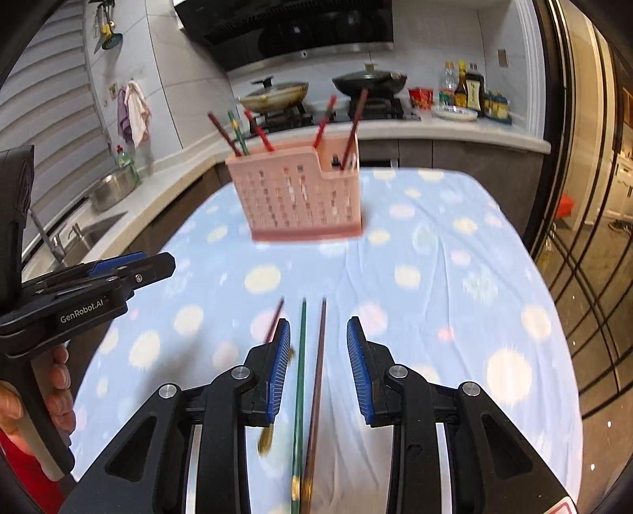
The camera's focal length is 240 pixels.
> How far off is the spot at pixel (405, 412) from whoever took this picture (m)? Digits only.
0.059
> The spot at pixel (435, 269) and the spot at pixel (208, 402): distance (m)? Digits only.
0.302
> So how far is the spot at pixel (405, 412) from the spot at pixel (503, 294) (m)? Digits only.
0.278
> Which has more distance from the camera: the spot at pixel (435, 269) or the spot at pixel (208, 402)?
spot at pixel (435, 269)
